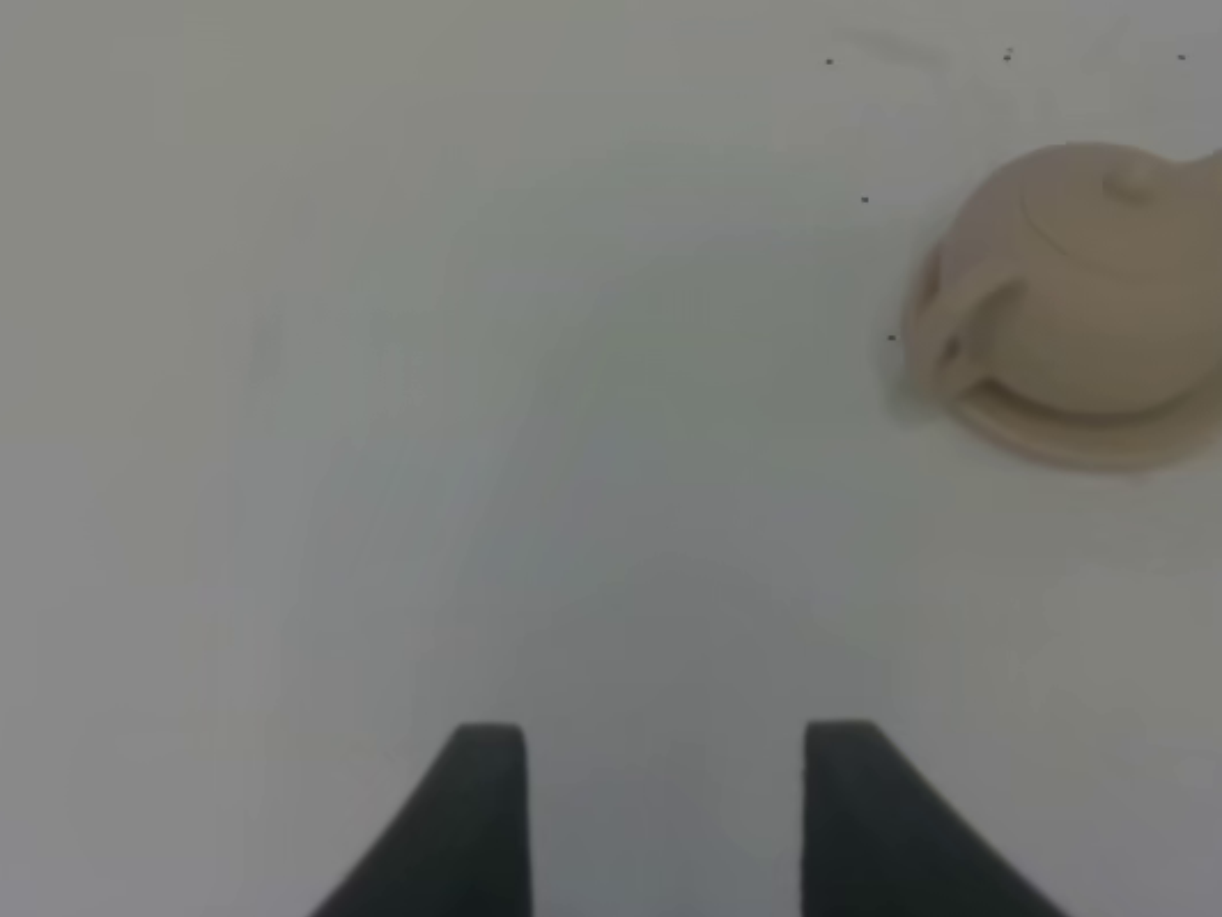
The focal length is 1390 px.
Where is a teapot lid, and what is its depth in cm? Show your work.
Pixel: (1133, 212)
Edges: (1132, 272), (1138, 150)
Apparent size = √((1138 - 1132)² + (272 - 150)²) = 122 px
Actual size ≈ 3.7 cm
Depth = focal length · actual size / apparent size = 1390 · 3.7 / 122 = 42.2 cm
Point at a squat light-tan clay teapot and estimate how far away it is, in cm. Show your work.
Pixel: (1087, 274)
Edges: (1072, 417), (1090, 144)
Apparent size = √((1090 - 1072)² + (417 - 144)²) = 274 px
Actual size ≈ 8.0 cm
Depth = focal length · actual size / apparent size = 1390 · 8.0 / 274 = 40.6 cm
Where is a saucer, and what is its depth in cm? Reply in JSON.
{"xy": [1154, 437], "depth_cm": 41.7}
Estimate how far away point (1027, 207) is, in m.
0.40
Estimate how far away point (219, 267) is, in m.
0.45
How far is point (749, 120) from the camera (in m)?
0.49
